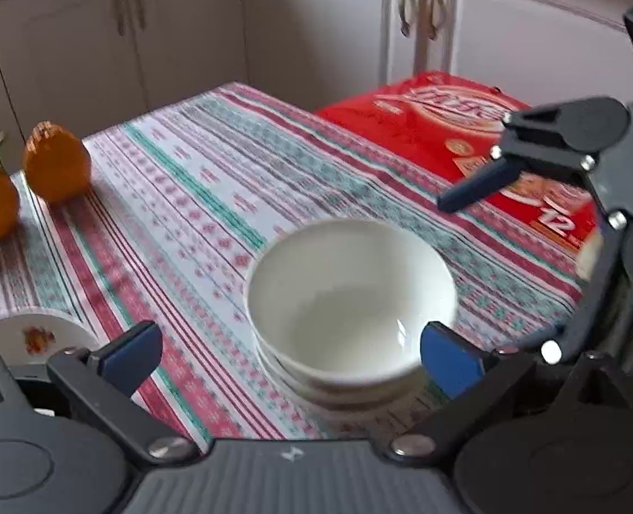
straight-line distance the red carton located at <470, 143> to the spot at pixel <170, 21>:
919 millimeters.
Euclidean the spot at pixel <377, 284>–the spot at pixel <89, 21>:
1024 millimeters.
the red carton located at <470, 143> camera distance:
524 millimeters.
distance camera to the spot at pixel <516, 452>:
53 millimeters.
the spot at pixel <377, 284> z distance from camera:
254 millimeters.
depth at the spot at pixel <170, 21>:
981 millimeters.
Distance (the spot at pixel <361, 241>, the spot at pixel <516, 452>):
203 millimeters.
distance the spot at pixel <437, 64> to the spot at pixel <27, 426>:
945 millimeters.
